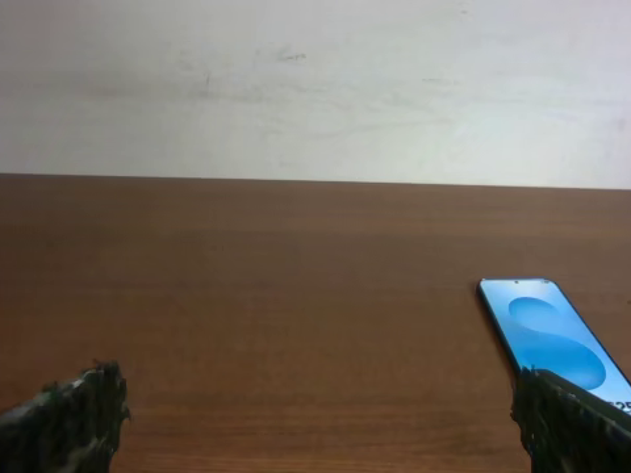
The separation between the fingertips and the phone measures 30.5cm.
